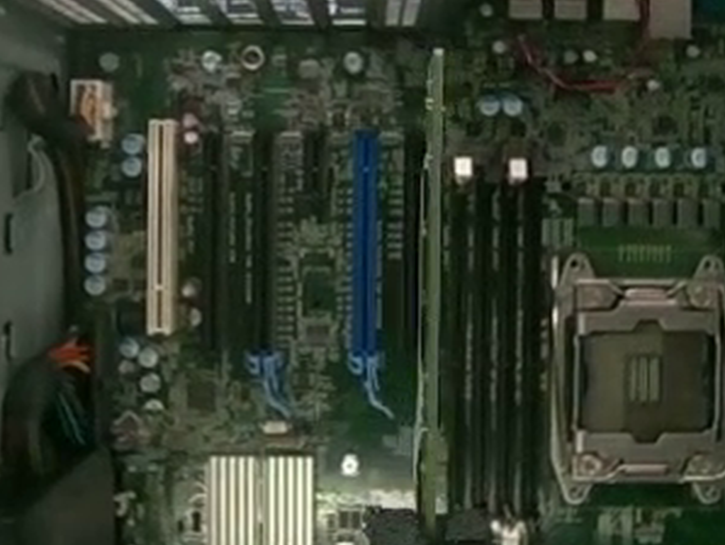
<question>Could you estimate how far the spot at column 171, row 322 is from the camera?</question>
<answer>38.8 cm.</answer>
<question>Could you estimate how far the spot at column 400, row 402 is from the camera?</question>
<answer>40.3 cm.</answer>
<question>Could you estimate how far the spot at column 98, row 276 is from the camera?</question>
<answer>39.5 cm.</answer>
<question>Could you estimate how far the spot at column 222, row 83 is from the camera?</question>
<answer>39.2 cm.</answer>
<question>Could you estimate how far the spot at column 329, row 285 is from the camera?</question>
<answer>39.9 cm.</answer>
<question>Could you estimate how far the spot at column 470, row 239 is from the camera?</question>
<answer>39.5 cm.</answer>
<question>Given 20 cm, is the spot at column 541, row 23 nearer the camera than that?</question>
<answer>No.</answer>
